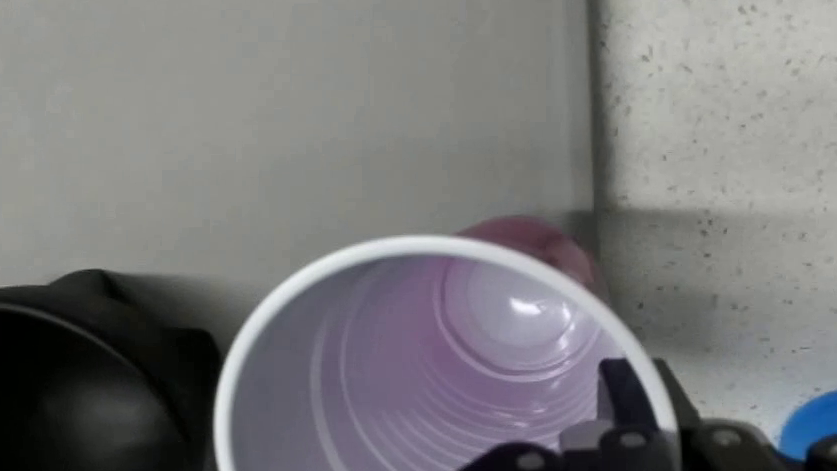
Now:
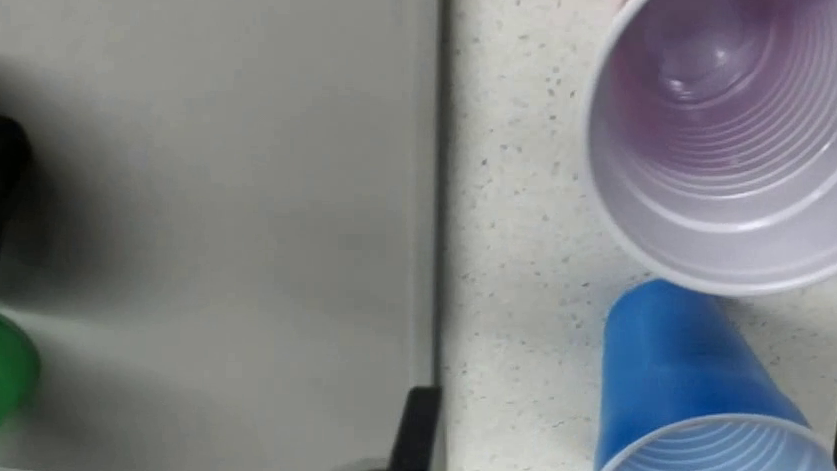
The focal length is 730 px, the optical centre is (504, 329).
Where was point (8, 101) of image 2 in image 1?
[199, 315]
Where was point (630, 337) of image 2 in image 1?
hidden
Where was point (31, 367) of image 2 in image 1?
out of view
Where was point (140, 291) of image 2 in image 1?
hidden
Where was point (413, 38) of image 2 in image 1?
[565, 212]
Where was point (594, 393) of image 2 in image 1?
out of view
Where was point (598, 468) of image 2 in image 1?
out of view
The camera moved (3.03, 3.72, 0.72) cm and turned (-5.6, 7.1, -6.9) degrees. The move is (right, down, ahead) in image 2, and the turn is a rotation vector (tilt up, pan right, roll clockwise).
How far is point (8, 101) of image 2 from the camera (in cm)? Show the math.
Same point in image 1: (199, 315)
Lens distortion: small
Corrected for the turn = (199, 315) rotated by (5.6, -7.1, 6.9) degrees = (92, 195)
Shift in y = 195 − 101 = 94 px
Pixels from centre = 195 − 329 = -134 px
Depth = (focal length × move down − pixels from centre × move ahead) / shift = (730 × 3.72 − (-134) × 0.72) / 94 = (2715.6 − (-96.48)) / 94 = 2812.08 / 94 = 29.9 cm
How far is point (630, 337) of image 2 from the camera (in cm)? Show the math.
Same point in image 1: hidden, so can't triangulate
Estimated depth ≈ 30.3 cm
